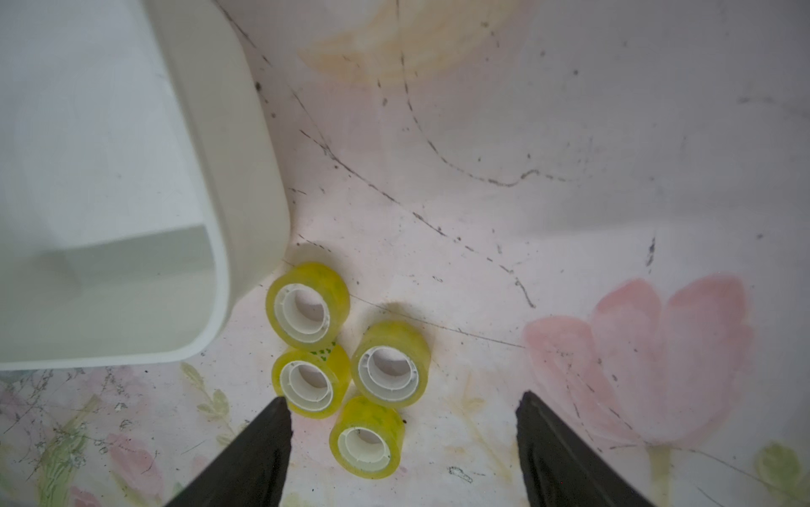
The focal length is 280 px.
If the gripper's lateral error is its position minus the boxed yellow roll near (x=310, y=282)'s, with rightward positive in the camera view, is that error negative or positive?
positive

Sorting the lowest tape roll near (x=361, y=446) and the boxed yellow roll near (x=310, y=282) by pixel row counted from the top, largest first, which ends up first in the list: the lowest tape roll near (x=361, y=446) or the boxed yellow roll near (x=310, y=282)?
the lowest tape roll

